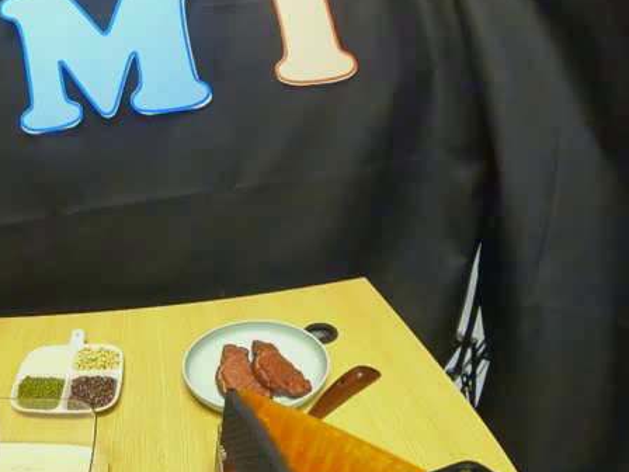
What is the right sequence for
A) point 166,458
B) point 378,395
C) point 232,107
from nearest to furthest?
point 166,458
point 378,395
point 232,107

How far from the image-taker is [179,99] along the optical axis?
2.407 feet

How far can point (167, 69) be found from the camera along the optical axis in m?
0.707

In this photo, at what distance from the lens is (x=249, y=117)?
79.3cm

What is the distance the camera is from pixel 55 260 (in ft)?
2.424

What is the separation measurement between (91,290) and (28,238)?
17.1 cm

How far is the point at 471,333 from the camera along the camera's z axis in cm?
107.9

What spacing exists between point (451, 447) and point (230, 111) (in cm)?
69.3

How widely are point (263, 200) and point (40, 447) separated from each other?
612mm

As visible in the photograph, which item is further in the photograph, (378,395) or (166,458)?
(378,395)

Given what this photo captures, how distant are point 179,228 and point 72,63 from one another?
39.0 centimetres

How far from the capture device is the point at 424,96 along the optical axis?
2.969ft

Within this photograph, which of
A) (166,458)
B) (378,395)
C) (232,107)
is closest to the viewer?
(166,458)

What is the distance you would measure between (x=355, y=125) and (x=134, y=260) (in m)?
0.524

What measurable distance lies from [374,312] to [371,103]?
44.3 centimetres

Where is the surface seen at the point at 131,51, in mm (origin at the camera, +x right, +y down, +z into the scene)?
(-286, -360, 669)

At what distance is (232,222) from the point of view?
2.792 feet

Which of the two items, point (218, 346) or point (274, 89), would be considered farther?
point (274, 89)

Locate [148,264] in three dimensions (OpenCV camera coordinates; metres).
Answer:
(-0.312, 0.064, 0.817)

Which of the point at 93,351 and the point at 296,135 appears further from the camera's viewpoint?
the point at 296,135

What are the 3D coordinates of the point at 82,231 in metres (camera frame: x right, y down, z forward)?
(-0.416, -0.008, 0.742)

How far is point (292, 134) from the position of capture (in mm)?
835

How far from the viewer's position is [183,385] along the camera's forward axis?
0.570 metres
